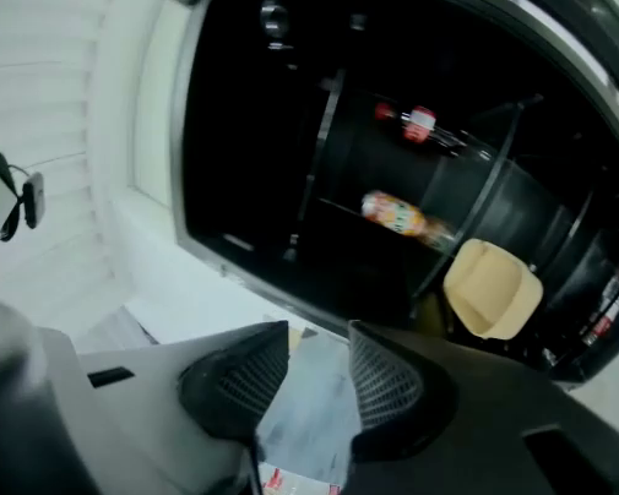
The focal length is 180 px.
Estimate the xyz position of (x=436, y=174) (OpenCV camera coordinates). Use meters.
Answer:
(0.287, -0.160, 0.345)

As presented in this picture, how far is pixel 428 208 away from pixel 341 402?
27.33 inches

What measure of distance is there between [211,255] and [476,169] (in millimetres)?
552

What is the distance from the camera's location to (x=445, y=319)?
10.45 inches

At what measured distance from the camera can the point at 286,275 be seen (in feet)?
0.869

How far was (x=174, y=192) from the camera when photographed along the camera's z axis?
234 millimetres

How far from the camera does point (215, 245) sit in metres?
0.269

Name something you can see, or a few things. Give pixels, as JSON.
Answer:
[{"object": "container", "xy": [490, 287]}]

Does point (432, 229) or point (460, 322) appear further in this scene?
point (432, 229)

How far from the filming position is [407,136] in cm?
27.3

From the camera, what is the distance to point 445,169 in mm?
333

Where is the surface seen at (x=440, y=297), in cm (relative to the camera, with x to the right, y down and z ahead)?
(24.3, 9.7, 29.9)

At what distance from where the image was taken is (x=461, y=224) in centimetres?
36.7

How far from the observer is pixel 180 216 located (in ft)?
0.825

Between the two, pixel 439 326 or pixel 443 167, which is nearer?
pixel 439 326

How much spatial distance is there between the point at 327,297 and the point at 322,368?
58.2cm

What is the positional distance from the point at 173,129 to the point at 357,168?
35.9cm

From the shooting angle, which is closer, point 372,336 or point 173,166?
point 372,336
